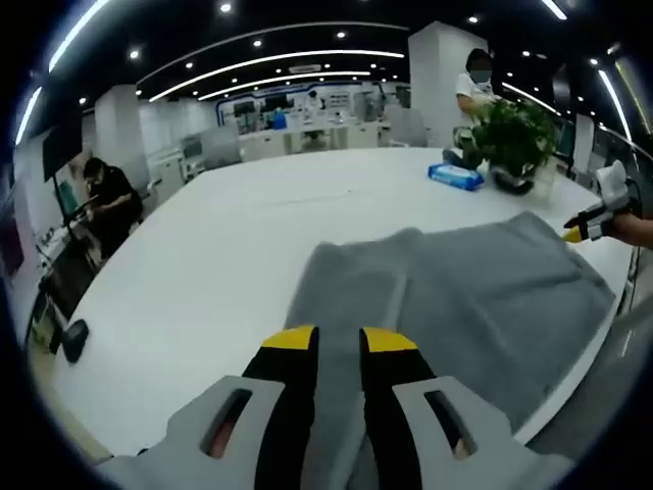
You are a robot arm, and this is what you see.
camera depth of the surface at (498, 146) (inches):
18
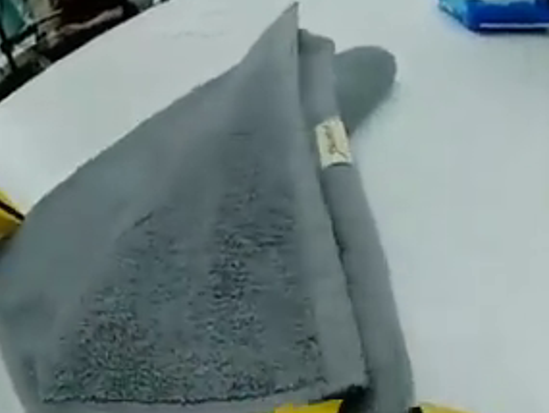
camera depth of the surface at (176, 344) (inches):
5
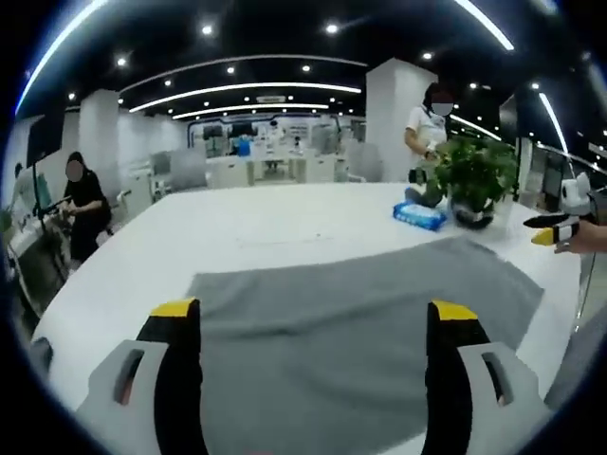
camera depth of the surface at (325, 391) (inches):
6
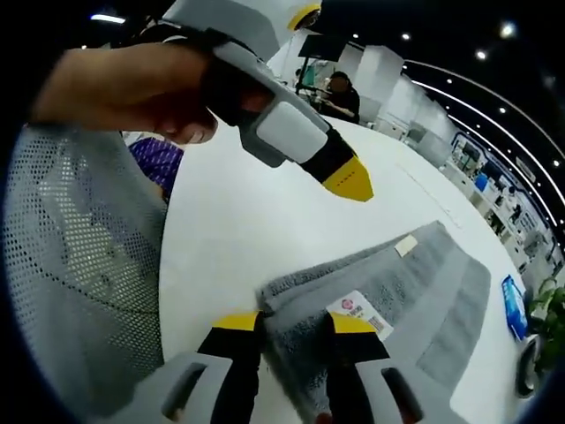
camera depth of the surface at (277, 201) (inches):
8
